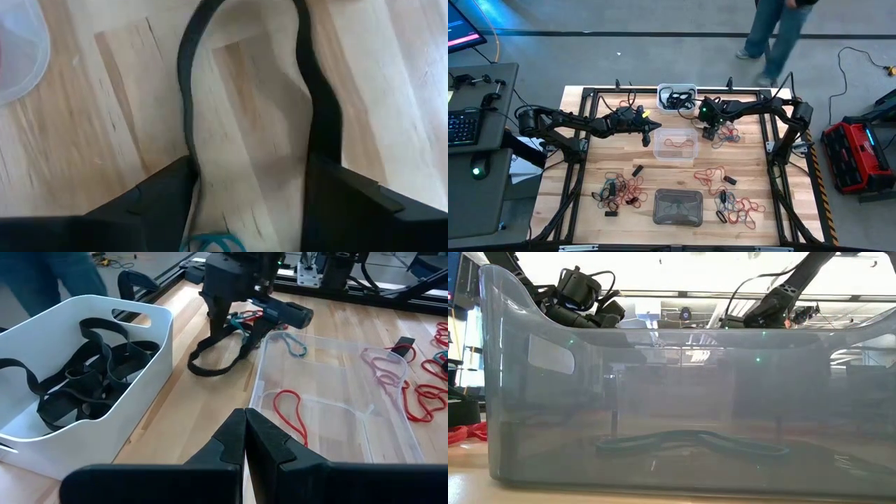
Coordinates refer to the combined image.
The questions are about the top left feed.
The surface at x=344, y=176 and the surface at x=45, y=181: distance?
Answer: roughly 4.6 in
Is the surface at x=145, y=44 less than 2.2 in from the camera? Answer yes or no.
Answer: no
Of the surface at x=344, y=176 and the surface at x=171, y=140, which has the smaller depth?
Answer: the surface at x=344, y=176
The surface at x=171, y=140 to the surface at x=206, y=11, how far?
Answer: roughly 2.3 in
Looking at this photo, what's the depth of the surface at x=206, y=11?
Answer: roughly 4.1 in
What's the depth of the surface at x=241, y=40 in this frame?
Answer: roughly 4.2 in
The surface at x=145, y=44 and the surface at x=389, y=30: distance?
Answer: roughly 4.4 in
